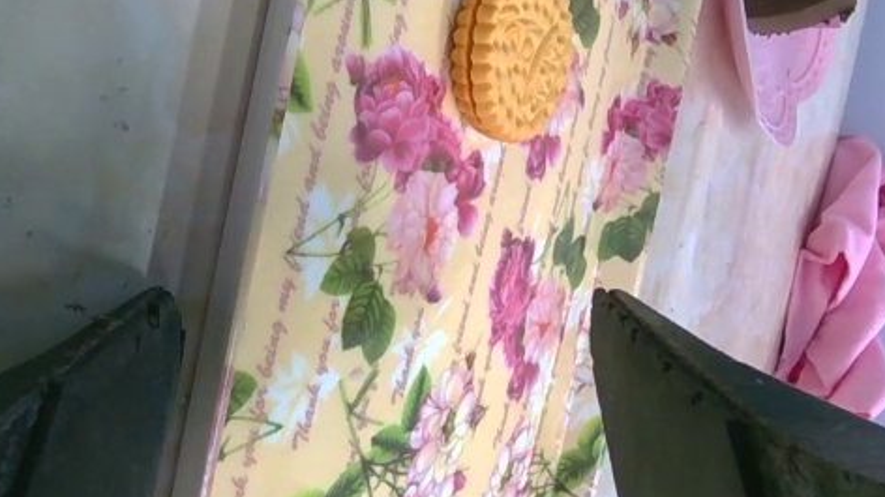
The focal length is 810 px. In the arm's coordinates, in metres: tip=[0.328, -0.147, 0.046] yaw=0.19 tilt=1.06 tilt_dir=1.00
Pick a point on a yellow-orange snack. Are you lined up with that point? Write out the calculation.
Yellow-orange snack: pixel (516, 23)
Spot straight below the gripper: (266, 278)
Offset right in the picture ≈ 0.072 m
Offset up in the picture ≈ 0.053 m
Picture right, in the arm's axes = (cos(yaw), sin(yaw)) = (cos(0.19), sin(0.19)) = (0.982, 0.189)
Picture up, in the arm's axes = (-sin(yaw), cos(yaw)) = (-0.189, 0.982)
Move = offset right × picture right + offset up × picture up = 0.072 × (0.982, 0.189) + 0.053 × (-0.189, 0.982) = (0.061, 0.066) m
Goal = tip + move = (0.328, -0.147) + (0.061, 0.066) = (0.389, -0.081) m
Distance to move = √(0.061² + 0.066²) = 0.090 m
Lined up (within 0.02 m)? 0.090 ≥ 0.02, so no
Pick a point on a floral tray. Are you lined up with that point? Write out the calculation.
Floral tray: pixel (405, 456)
Spot straight below the gripper: (266, 278)
Offset right in the picture ≈ 0.055 m
Offset up in the picture ≈ -0.064 m
Picture right, in the arm's axes = (cos(yaw), sin(yaw)) = (cos(0.19), sin(0.19)) = (0.982, 0.189)
Picture up, in the arm's axes = (-sin(yaw), cos(yaw)) = (-0.189, 0.982)
Move = offset right × picture right + offset up × picture up = 0.055 × (0.982, 0.189) + (-0.064) × (-0.189, 0.982) = (0.066, -0.052) m
Goal = tip + move = (0.328, -0.147) + (0.066, -0.052) = (0.394, -0.199) m
Distance to move = √(0.066² + (-0.052)²) = 0.084 m
Lined up (within 0.02 m)? 0.084 ≥ 0.02, so no
